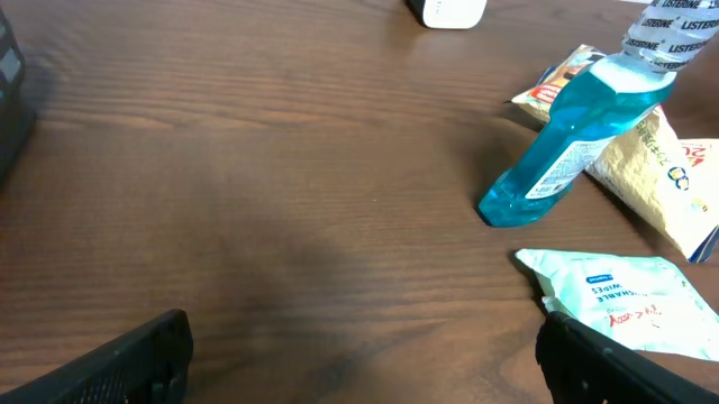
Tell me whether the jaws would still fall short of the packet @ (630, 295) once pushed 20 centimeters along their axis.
no

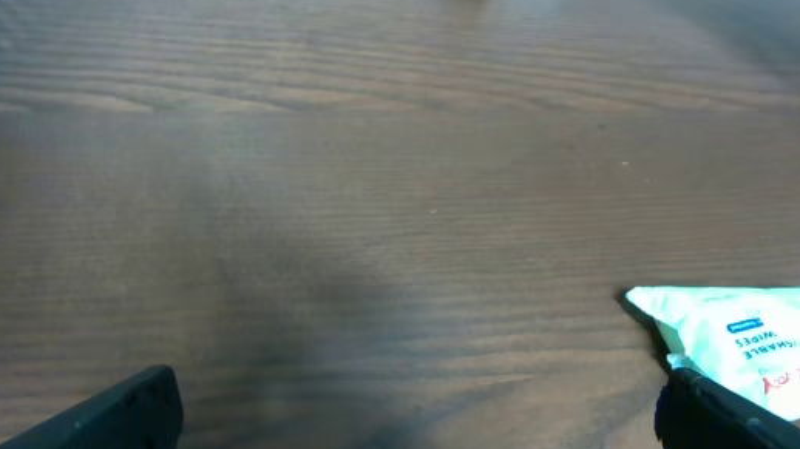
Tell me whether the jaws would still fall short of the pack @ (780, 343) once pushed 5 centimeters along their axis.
yes

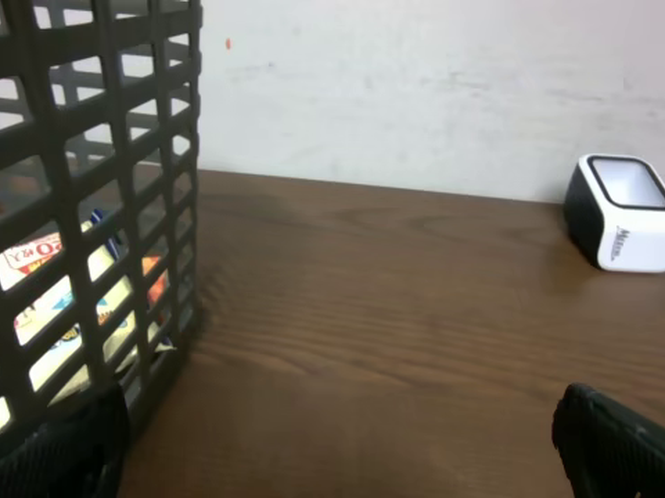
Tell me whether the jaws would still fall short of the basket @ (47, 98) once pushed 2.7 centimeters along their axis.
yes

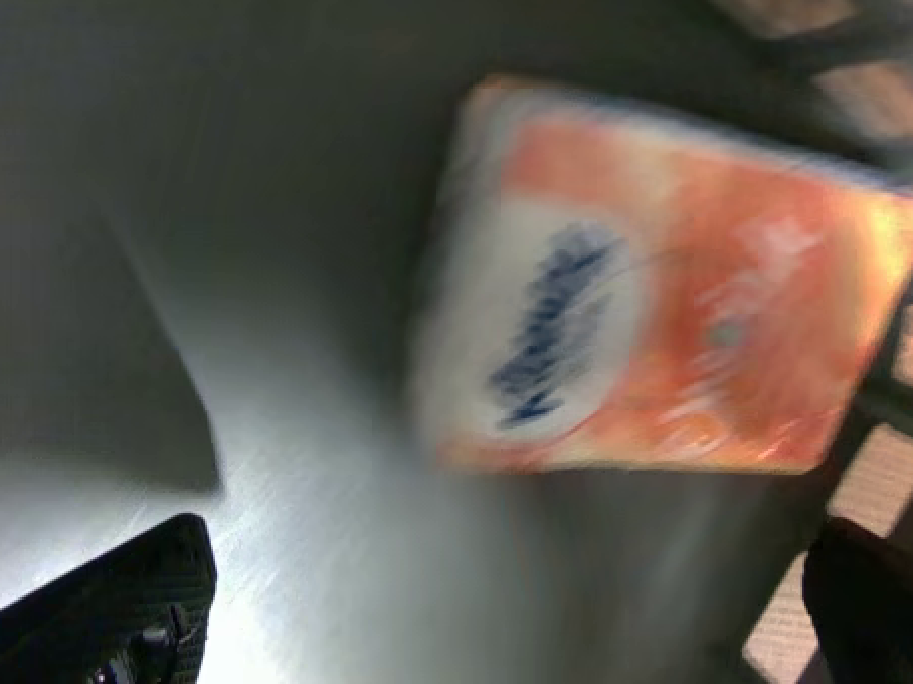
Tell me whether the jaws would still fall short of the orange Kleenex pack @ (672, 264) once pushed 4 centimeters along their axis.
no

